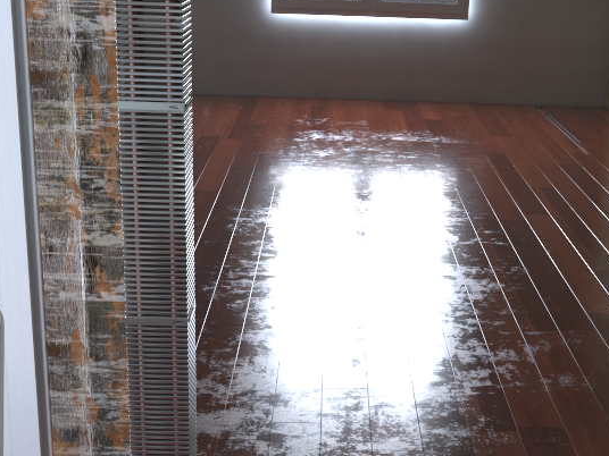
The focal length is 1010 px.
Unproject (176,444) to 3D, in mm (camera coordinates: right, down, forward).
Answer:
(-241, 410, 1920)

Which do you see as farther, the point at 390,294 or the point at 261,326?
the point at 390,294

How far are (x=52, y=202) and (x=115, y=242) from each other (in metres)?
0.13

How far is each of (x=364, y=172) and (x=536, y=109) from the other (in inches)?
109

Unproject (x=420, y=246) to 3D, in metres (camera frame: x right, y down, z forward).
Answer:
(0.53, 0.09, 4.56)

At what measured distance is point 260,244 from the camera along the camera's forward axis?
454cm

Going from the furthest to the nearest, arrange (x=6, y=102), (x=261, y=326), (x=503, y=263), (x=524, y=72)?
(x=524, y=72), (x=503, y=263), (x=261, y=326), (x=6, y=102)

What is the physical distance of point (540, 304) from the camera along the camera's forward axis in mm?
3881

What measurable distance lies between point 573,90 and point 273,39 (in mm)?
2519

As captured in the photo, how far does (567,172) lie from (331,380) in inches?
129

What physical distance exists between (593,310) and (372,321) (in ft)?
2.89

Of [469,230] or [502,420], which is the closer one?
[502,420]

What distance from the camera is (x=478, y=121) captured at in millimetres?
7512

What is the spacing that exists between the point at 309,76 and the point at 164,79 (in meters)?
6.68

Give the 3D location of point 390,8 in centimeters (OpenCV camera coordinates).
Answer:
(69, -175, 801)

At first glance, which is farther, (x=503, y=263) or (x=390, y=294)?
(x=503, y=263)

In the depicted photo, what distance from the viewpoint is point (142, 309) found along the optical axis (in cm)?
185

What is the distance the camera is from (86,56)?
5.73 feet

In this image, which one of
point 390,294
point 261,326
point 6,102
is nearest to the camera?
point 6,102

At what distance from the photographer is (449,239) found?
4666mm

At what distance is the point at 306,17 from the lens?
818 cm

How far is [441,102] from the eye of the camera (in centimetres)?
829

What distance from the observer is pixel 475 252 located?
14.7 feet
